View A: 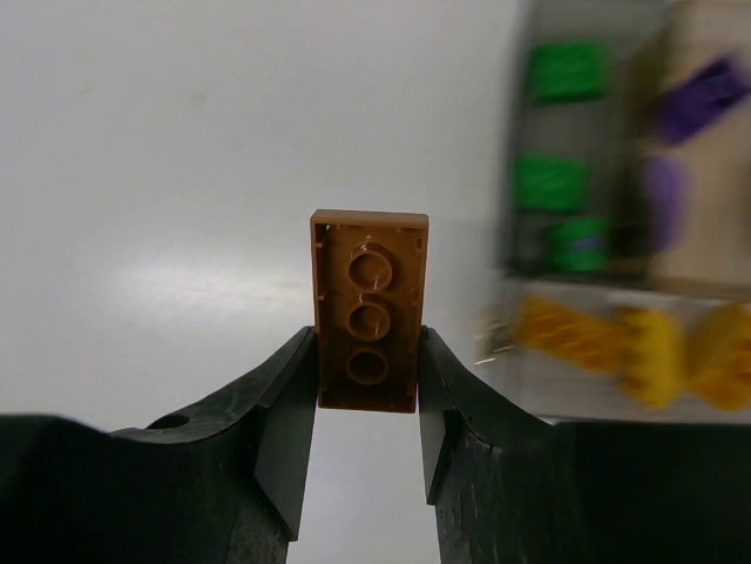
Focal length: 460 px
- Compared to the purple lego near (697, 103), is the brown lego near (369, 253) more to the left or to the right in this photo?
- left
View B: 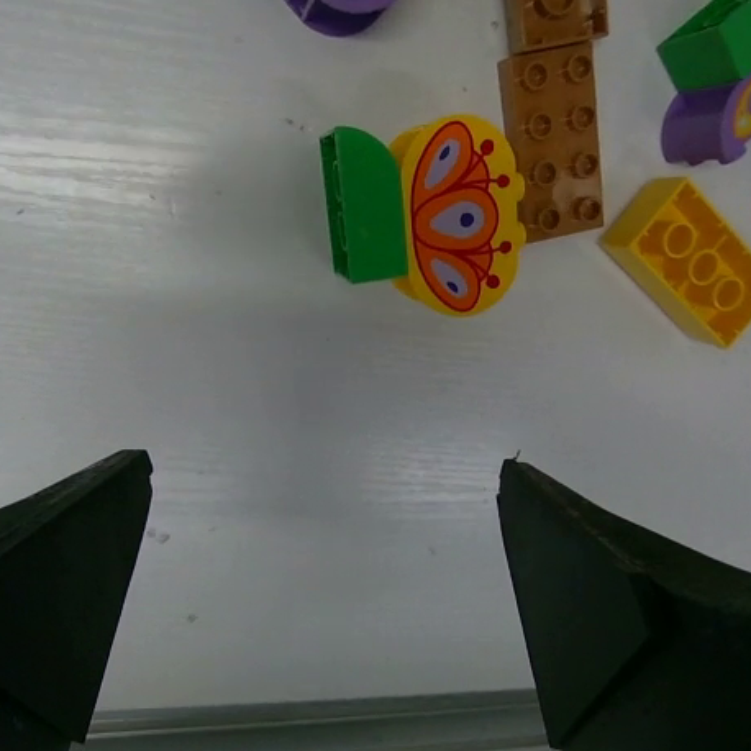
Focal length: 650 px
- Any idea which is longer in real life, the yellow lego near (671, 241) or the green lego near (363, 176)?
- the yellow lego
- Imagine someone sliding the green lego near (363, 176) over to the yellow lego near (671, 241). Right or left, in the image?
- right
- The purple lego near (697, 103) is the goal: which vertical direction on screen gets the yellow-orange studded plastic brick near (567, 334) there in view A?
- up
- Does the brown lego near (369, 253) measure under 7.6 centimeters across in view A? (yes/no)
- yes
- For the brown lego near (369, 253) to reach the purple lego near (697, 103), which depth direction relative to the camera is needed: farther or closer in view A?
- farther
